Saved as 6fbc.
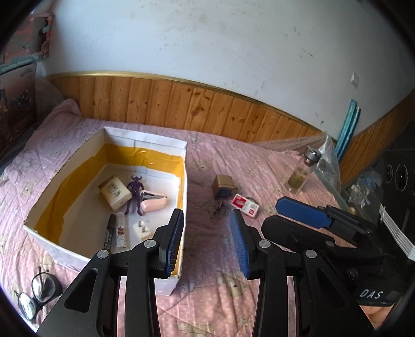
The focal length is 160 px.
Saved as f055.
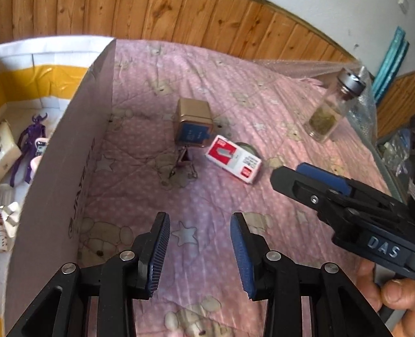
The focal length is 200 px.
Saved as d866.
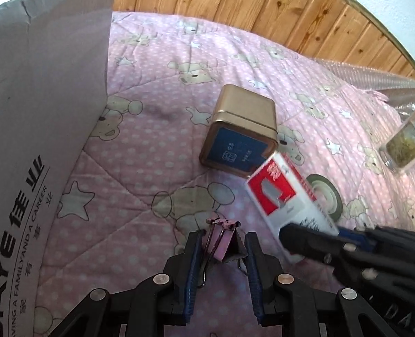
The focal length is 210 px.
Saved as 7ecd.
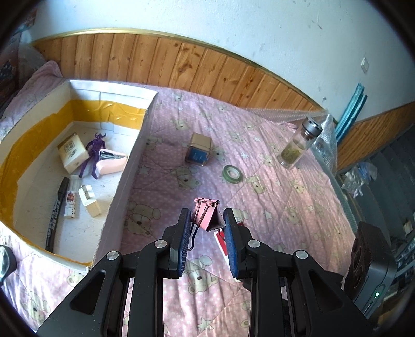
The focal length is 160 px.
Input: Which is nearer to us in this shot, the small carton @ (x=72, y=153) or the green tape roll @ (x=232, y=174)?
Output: small carton
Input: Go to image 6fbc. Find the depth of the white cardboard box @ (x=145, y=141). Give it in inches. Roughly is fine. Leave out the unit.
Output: 14
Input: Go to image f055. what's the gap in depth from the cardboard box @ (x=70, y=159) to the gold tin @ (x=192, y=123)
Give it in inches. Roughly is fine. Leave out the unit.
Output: 5
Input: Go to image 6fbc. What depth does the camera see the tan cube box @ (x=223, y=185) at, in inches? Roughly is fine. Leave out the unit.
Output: 16
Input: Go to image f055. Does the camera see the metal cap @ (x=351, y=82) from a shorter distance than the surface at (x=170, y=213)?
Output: No.
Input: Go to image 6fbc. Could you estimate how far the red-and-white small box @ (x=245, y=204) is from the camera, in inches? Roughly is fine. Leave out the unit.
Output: 16
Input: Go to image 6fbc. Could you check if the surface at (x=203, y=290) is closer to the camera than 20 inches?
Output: Yes.
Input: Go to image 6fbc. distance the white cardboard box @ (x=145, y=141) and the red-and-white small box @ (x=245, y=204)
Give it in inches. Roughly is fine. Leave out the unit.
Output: 12
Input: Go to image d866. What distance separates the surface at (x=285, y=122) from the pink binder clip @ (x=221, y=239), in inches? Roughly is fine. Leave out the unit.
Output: 7
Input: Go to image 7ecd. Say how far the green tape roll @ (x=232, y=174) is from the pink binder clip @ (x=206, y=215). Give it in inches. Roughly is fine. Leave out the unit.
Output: 11
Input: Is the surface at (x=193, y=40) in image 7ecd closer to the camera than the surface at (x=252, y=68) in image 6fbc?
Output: Yes.
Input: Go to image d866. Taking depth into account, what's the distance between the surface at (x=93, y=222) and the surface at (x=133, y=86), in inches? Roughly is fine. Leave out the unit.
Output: 6
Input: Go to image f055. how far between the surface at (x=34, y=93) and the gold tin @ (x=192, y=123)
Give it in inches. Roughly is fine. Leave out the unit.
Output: 10
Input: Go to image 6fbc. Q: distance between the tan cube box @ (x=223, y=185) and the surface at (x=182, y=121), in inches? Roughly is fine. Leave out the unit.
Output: 16
